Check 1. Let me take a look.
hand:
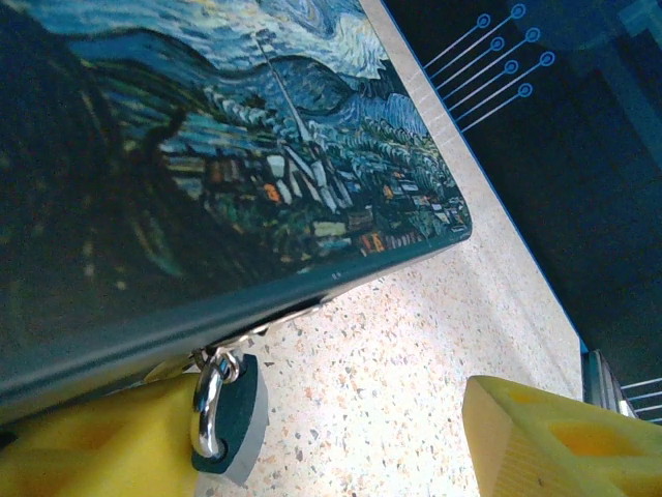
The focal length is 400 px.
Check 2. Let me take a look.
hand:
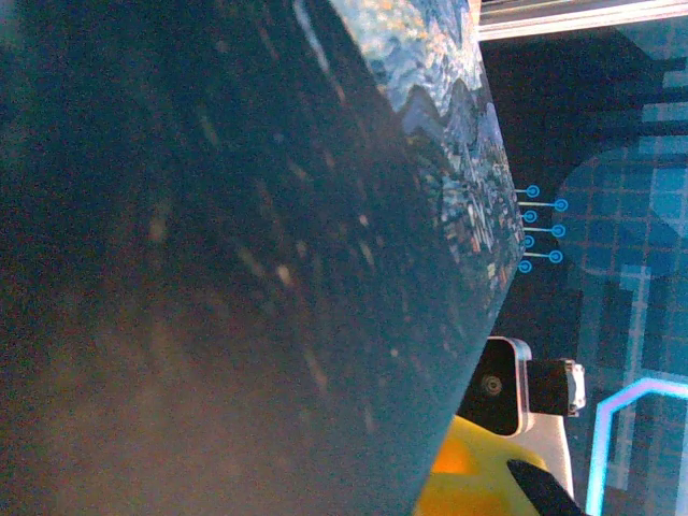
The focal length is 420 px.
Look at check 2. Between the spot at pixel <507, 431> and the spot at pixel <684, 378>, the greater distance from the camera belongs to the spot at pixel <684, 378>.
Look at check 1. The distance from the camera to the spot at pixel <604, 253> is 536 mm.
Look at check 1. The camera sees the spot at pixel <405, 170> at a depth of 89 mm.
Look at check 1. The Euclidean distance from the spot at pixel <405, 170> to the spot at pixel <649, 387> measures 650 mm.
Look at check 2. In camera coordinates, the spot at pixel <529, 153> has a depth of 615 mm.
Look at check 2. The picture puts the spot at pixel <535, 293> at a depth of 604 mm.
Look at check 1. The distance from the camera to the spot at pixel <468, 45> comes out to 564 mm.
